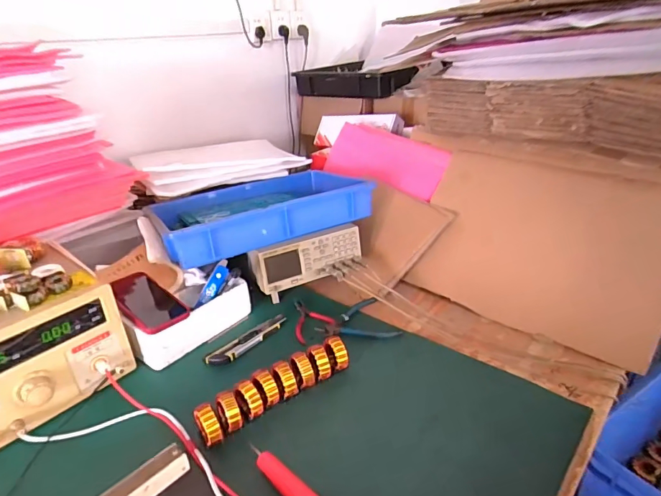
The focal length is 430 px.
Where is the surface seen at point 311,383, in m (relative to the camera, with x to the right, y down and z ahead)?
(-0.028, 0.201, 0.641)

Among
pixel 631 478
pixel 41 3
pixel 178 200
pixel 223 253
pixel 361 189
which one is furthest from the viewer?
pixel 41 3

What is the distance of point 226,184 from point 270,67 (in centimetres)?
61.4

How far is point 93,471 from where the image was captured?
1.786 feet

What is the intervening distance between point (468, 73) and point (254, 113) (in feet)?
2.657

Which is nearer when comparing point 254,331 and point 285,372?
point 285,372

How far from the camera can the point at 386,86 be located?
4.295 feet

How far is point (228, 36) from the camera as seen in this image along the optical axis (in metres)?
1.269

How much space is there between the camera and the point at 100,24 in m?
1.245

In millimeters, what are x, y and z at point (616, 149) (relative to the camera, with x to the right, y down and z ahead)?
(483, -167, 731)

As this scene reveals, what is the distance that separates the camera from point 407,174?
3.313 ft

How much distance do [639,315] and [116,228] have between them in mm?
1176

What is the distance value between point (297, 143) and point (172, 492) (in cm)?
128.2

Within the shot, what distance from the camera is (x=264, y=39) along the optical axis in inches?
54.46

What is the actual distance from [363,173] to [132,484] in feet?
2.715

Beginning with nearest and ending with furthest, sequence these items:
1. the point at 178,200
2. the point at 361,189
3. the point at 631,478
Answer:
the point at 631,478
the point at 361,189
the point at 178,200

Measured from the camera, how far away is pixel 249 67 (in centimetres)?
137.3

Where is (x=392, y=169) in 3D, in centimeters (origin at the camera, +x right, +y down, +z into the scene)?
(15.0, -19.1, 104.6)

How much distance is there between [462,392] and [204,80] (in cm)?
109.1

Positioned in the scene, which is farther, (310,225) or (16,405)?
(310,225)

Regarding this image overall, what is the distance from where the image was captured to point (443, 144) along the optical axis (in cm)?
95.0

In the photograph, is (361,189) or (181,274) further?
(361,189)

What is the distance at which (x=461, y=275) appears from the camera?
152.6 centimetres
